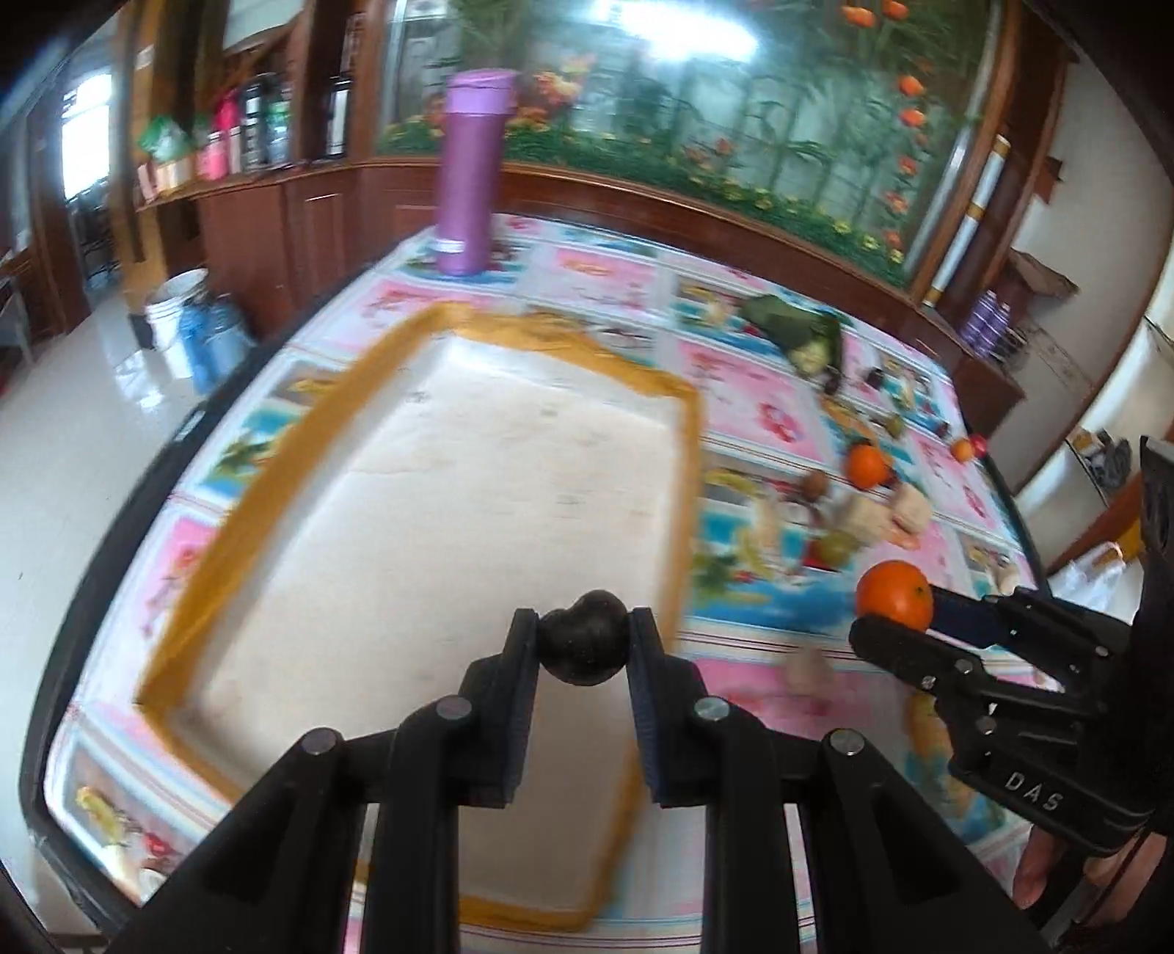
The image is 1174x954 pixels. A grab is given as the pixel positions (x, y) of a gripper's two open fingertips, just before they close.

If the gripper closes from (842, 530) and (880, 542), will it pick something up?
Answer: No

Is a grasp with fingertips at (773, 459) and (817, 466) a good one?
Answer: No

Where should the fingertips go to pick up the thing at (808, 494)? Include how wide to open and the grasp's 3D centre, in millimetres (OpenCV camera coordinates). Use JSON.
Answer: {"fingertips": [[783, 491], [834, 492]], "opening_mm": 52, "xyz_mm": [163, -10, 290]}

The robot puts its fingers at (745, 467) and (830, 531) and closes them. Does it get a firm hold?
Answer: No

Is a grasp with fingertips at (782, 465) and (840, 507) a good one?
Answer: No

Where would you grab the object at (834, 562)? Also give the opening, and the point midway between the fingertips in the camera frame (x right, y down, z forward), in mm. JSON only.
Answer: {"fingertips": [[801, 510], [889, 570]], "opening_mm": 81, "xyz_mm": [179, 24, 263]}

